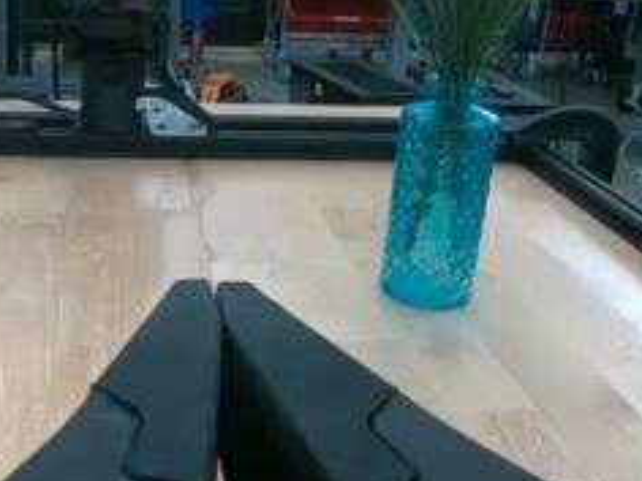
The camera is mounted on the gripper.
<question>Depth reading at the surface at [610, 403]?
A) 47.7 cm
B) 104.3 cm
C) 21.8 cm
D) 10.0 cm</question>
<answer>A) 47.7 cm</answer>
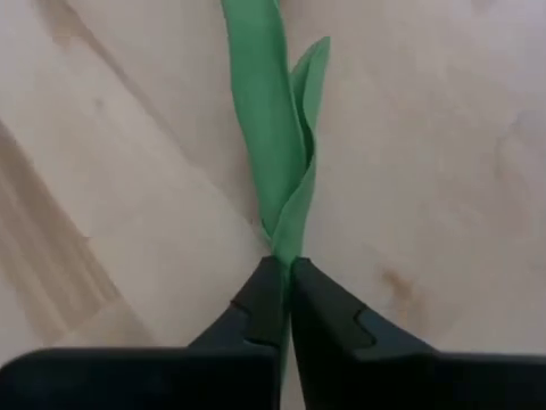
<question>Depth reading at the surface at [542, 80]?
A) 15.9 cm
B) 9.5 cm</question>
<answer>A) 15.9 cm</answer>
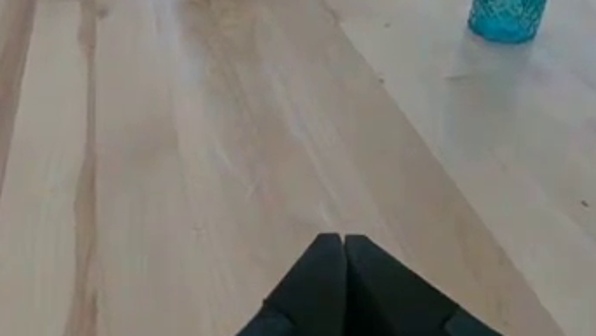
<question>Depth reading at the surface at [20, 120]?
A) 33.5 cm
B) 59.6 cm</question>
<answer>A) 33.5 cm</answer>
